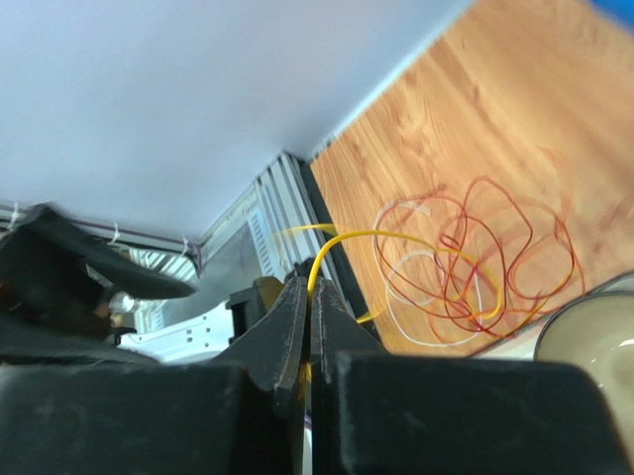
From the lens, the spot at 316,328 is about 10 cm away.
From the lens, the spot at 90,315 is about 30 cm away.
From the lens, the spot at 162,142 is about 66 cm away.
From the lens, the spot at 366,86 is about 66 cm away.
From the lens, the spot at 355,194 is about 62 cm away.
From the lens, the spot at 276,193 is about 74 cm away.
